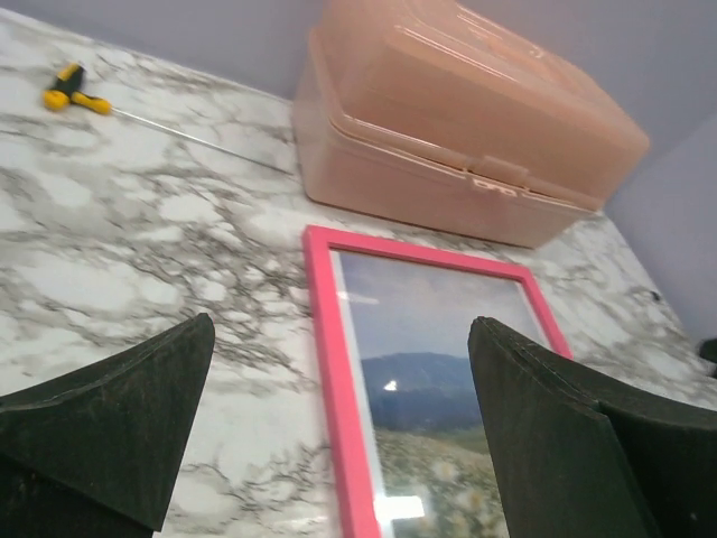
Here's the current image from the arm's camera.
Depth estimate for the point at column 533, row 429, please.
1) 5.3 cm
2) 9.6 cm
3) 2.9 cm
2) 9.6 cm
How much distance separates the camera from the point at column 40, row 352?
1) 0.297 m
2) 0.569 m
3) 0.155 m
1) 0.297 m
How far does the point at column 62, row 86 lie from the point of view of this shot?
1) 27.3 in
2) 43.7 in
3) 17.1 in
3) 17.1 in
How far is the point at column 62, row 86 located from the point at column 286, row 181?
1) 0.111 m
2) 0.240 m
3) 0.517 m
2) 0.240 m
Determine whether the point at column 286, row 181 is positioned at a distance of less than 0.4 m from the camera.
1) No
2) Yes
1) No
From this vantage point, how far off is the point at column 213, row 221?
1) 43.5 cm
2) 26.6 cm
1) 43.5 cm
